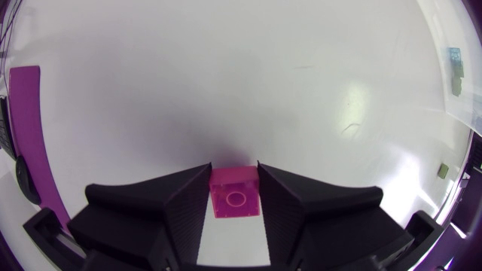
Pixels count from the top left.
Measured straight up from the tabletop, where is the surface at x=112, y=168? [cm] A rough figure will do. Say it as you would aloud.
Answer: Zero centimetres
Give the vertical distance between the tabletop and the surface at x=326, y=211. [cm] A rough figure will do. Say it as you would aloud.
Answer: Eight centimetres
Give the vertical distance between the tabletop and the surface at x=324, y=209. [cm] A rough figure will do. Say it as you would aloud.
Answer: Eight centimetres
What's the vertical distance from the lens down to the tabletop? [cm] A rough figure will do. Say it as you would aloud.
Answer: Eleven centimetres
